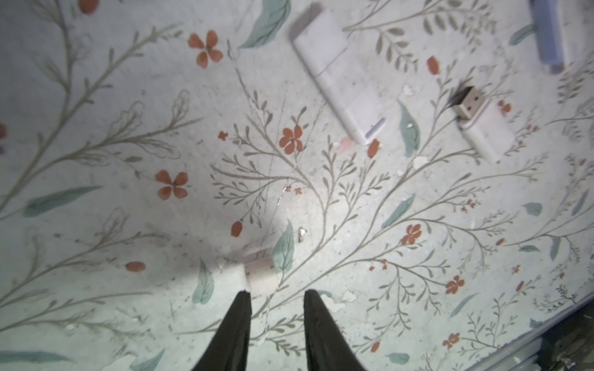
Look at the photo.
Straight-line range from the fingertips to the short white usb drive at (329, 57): eleven centimetres.
